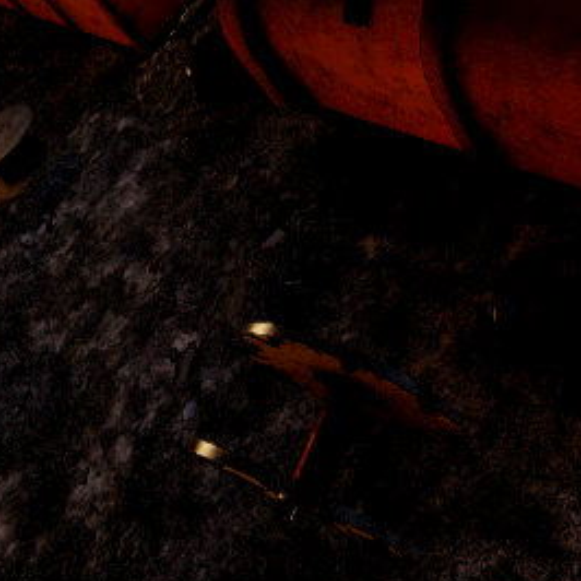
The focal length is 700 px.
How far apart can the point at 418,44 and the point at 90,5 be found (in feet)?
26.0

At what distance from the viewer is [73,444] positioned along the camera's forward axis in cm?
878

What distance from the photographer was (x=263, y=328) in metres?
5.32

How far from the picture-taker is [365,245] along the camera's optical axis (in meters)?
7.71

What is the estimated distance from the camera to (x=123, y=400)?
846 centimetres

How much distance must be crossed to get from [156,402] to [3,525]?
90.0 inches

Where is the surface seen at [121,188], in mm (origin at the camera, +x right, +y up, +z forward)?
(-2572, 1605, 10664)

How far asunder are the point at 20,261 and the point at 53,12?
6414mm

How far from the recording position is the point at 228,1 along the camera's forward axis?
26.5 ft

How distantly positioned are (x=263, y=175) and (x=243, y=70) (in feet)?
6.14

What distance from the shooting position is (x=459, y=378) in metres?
6.45

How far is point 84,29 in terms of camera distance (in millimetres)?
13860

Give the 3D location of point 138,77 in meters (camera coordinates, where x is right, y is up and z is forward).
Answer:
(-2.71, 3.83, 12.10)

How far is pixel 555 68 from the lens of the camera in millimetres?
5339

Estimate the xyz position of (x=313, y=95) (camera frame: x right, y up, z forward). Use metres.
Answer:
(0.30, 2.58, 8.85)

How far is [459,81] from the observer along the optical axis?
6.24m

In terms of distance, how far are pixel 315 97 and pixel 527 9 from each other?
3880mm

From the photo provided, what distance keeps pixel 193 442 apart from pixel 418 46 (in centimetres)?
400
